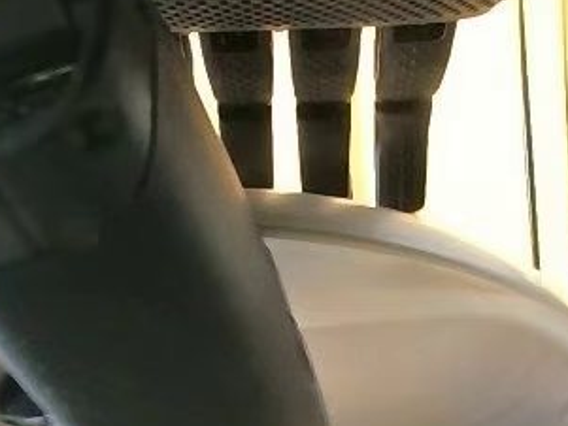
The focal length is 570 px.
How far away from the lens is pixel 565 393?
6.43 inches

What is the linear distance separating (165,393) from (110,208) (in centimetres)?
2.6

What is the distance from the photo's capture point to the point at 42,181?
5.0cm

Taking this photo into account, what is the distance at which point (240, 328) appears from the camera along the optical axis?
0.067 meters

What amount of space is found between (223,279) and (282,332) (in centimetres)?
1.6

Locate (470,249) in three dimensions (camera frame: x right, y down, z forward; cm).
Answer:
(3.5, 0.7, 10.9)

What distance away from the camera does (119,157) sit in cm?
5.2

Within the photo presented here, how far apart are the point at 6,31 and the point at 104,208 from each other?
0.016 metres

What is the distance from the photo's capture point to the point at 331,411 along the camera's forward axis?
18.1 centimetres

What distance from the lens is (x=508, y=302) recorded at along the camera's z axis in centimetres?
11.4

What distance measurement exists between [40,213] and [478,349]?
137mm

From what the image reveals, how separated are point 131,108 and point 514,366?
0.476ft

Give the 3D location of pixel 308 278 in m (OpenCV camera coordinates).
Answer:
(0.005, 0.012, 0.106)

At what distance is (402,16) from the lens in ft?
0.288

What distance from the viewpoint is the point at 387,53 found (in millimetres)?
122

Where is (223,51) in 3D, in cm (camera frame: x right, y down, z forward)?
(-1.3, -3.4, 12.6)

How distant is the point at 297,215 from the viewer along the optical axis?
0.098 m
